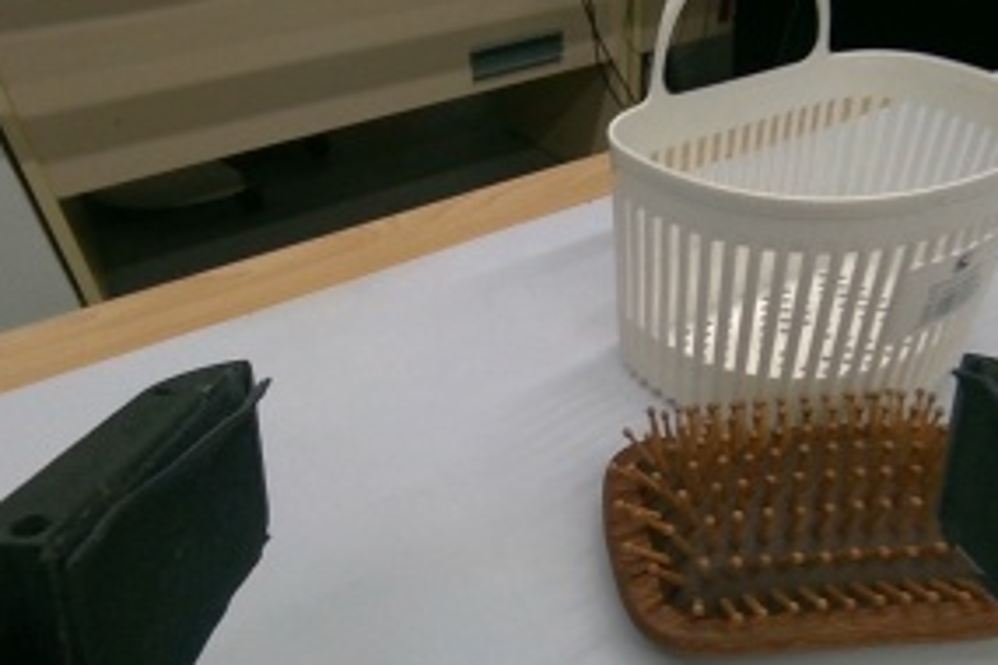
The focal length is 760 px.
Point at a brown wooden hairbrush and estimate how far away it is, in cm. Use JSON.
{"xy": [782, 551], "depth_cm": 21.5}
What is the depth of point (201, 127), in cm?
130.0
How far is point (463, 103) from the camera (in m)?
2.342
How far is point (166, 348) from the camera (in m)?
0.354
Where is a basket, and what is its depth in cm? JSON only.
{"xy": [782, 211], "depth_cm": 22.3}
